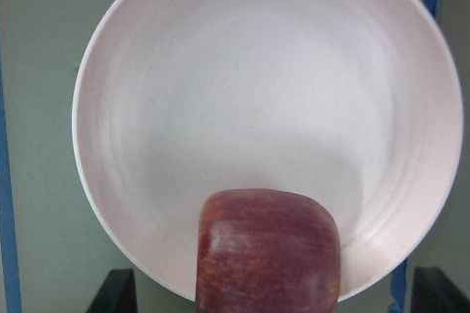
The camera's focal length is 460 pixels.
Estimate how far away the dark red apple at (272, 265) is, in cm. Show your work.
Physical size ≈ 6.3 cm
Edge pixels: (198, 265), (339, 265)
Size in the image = 339 − 198 = 141 px
Distance from the camera = focal length × physical size ÷ size in the image = 460 × 6.3 ÷ 141 = 20.6 cm
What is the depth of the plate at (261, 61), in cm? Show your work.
Physical size ≈ 19.2 cm
Edge pixels: (73, 119), (461, 116)
Size in the image = √((461 − 73)² + (119 − 116)²) = 388 px
Distance from the camera = focal length × physical size ÷ size in the image = 460 × 19.2 ÷ 388 = 22.8 cm
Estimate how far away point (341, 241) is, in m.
0.262
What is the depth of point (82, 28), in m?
0.248
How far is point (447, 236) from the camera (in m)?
0.270
